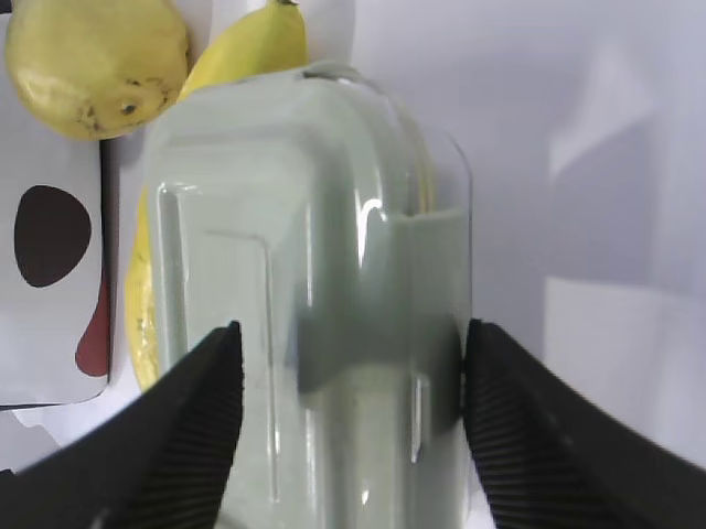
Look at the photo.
For the lunch box at (319, 219) to end up at the pear at (94, 56), does it shift right or left?
left
How should the gripper move sideways to get away from the banana at (253, 45): to the left or to the right?
right
The lunch box at (319, 219) is fixed. To meet it, should the pear at (94, 56) go farther from the camera or closer to the camera? Reply with one of those two words.
closer
